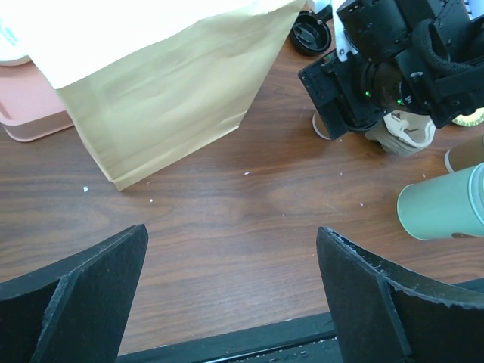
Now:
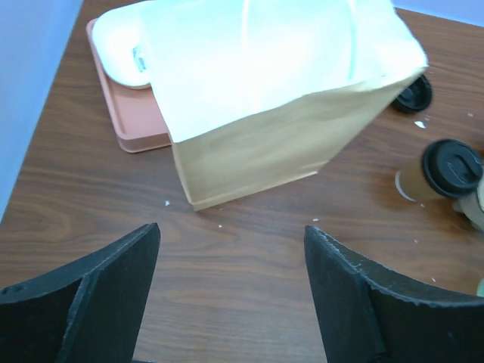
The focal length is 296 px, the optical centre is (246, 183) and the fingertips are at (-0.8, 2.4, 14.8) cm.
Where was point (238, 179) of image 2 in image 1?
[156, 142]
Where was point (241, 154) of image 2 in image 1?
[148, 106]
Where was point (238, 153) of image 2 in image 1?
[144, 105]
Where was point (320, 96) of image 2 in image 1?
[215, 22]
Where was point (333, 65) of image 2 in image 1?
out of view
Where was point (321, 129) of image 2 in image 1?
[228, 69]
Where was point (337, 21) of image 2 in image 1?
out of view
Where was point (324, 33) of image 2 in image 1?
out of view
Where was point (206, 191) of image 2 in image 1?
[123, 162]
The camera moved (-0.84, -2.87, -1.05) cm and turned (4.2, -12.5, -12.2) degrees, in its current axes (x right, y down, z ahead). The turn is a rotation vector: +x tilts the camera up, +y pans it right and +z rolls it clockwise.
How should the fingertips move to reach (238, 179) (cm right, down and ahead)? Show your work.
Match in image 1: (156, 142)
Lens distortion: small
Without the rotation = (156, 142) rotated by (-4.2, 12.5, 12.2) degrees = (231, 154)
Disparity in y = 154 - 179 = -25 px
Pixels from centre = 154 - 183 = -29 px
Depth = (focal length × move down - pixels from centre × move ahead) / disparity = (296 × (-2.87) - (-29) × (-1.05)) / (-25) = (-849.52 - 30.45) / (-25) = -879.97 / (-25) = 35.2 cm
Right of the camera = (x - centre x) × depth / focal length = (238 - 246) × 35.2 / 296 = -1.0 cm
Down from the camera = (y - centre y) × depth / focal length = (179 - 183) × 35.2 / 296 = -0.5 cm
From the fingertips = (right, down, depth) - fingertips = (-1.0, -0.5, 35.2) - (-0.8, 2.4, 14.8) = (-0.2, -2.9, 20.4) cm
Between the fingers? no
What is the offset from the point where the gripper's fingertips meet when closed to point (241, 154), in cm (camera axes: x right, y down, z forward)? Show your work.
Match in image 1: (148, 106)
Lens distortion: small
Without the rotation = (148, 106) rotated by (-4.2, 12.5, 12.2) degrees = (231, 120)
Disparity in y = 120 - 154 = -34 px
Pixels from centre = 120 - 183 = -63 px
Depth = (focal length × move down - pixels from centre × move ahead) / disparity = (296 × (-2.87) - (-63) × (-1.05)) / (-34) = (-849.52 - 66.15) / (-34) = -915.67 / (-34) = 26.9 cm
Right of the camera = (x - centre x) × depth / focal length = (241 - 246) × 26.9 / 296 = -0.5 cm
Down from the camera = (y - centre y) × depth / focal length = (154 - 183) × 26.9 / 296 = -2.6 cm
From the fingertips = (right, down, depth) - fingertips = (-0.5, -2.6, 26.9) - (-0.8, 2.4, 14.8) = (0.3, -5.0, 12.1) cm
Between the fingers? no
